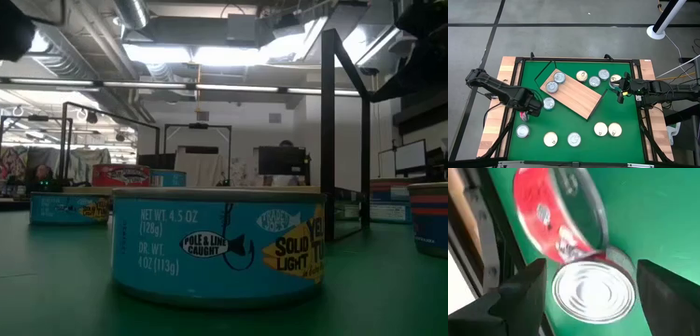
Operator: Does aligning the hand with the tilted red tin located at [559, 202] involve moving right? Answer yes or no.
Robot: No.
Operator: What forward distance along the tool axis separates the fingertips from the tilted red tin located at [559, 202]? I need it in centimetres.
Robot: I'd say 4.8 cm.
